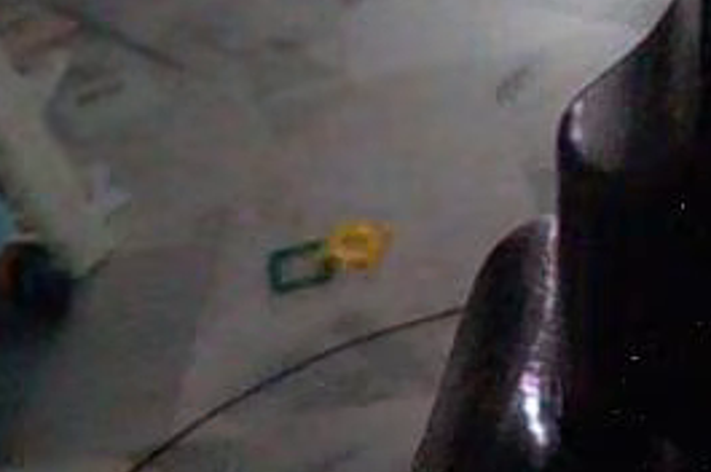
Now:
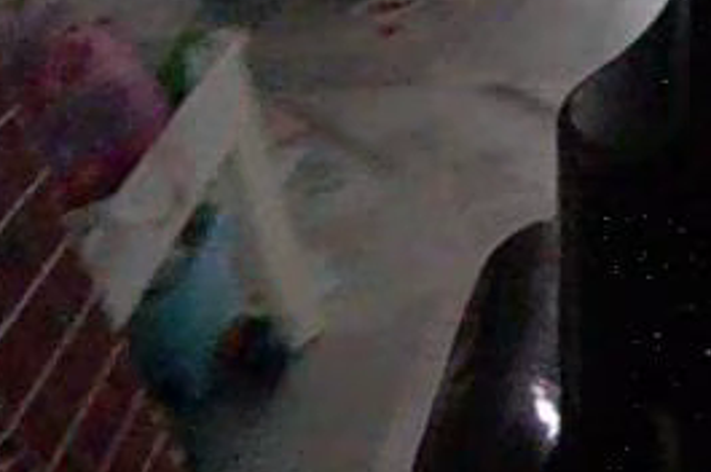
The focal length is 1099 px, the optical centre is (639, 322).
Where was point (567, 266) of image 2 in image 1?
on the gripper
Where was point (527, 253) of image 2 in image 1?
on the gripper
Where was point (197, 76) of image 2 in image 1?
out of view
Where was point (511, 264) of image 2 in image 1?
on the gripper
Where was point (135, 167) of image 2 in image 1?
out of view
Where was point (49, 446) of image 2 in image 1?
out of view
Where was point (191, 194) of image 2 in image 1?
out of view
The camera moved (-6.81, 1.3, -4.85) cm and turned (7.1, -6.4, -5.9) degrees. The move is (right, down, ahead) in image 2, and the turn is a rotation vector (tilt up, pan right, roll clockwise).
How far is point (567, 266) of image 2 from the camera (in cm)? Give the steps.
Match in image 1: it moves with the camera, so can't triangulate
Estimated depth ~ 6.3 cm
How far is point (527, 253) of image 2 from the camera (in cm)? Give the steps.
Match in image 1: it moves with the camera, so can't triangulate
Estimated depth ~ 9.2 cm
